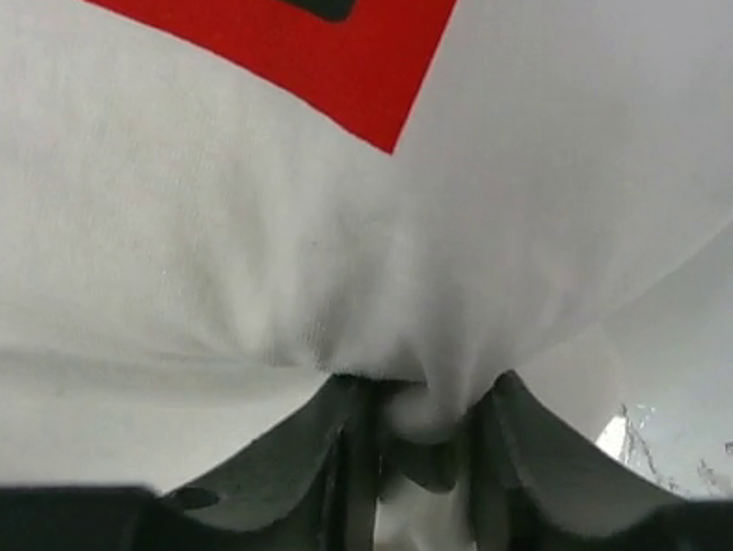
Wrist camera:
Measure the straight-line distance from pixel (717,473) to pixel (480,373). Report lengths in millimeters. Measured point to point, pixel (717,473) and pixel (480,373) are 107 millimeters apart.
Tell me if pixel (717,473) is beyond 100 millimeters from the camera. Yes
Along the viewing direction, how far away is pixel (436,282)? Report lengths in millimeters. From the lens, pixel (436,282) is about 136 millimeters away.
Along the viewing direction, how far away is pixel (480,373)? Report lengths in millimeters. Along the camera's viewing axis, pixel (480,373) is 133 millimeters out.
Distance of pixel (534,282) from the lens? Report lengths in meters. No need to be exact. The depth of pixel (534,282) is 0.14 meters.
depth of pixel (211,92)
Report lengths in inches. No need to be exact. From the viewpoint of this photo, pixel (211,92) is 5 inches away.
